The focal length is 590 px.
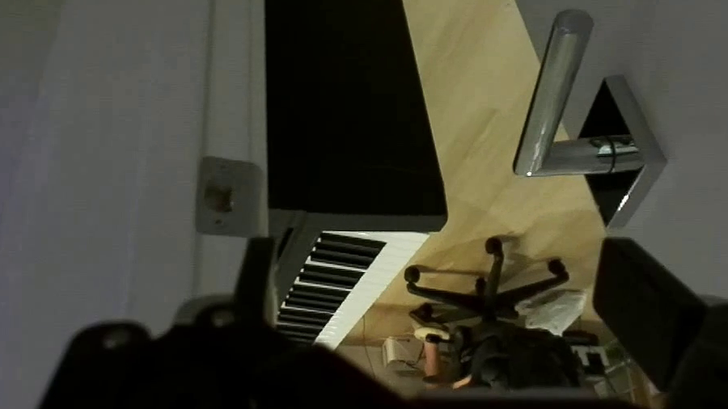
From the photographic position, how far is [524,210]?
205.1 cm

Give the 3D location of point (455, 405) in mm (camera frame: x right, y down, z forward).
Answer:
(14, 31, 94)

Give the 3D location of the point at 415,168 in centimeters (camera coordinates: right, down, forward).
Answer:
(6.9, -5.0, 81.9)

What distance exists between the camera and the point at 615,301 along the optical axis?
15.4cm

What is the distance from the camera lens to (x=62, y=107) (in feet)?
1.21

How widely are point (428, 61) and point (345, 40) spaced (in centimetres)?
65.5

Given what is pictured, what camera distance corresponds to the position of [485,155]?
1.82m

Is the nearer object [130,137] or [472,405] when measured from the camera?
[472,405]

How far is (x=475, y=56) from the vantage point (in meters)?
1.50

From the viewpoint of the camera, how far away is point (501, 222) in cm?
211.0

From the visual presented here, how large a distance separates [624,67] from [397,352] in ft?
8.71

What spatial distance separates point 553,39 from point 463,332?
2206 mm

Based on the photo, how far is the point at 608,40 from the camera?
0.37 m

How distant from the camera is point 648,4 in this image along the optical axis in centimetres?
32.4

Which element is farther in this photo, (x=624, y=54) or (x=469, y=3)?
(x=469, y=3)

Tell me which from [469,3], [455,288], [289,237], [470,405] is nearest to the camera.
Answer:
[470,405]

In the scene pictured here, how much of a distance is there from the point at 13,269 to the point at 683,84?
1.166 ft

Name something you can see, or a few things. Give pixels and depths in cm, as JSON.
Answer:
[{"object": "handle", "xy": [550, 104], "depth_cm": 30.8}, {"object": "strike plate", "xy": [230, 196], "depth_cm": 35.2}, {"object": "wheeled chair", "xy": [489, 297], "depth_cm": 226.2}, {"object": "piano keyboard", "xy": [336, 281], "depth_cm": 89.9}]
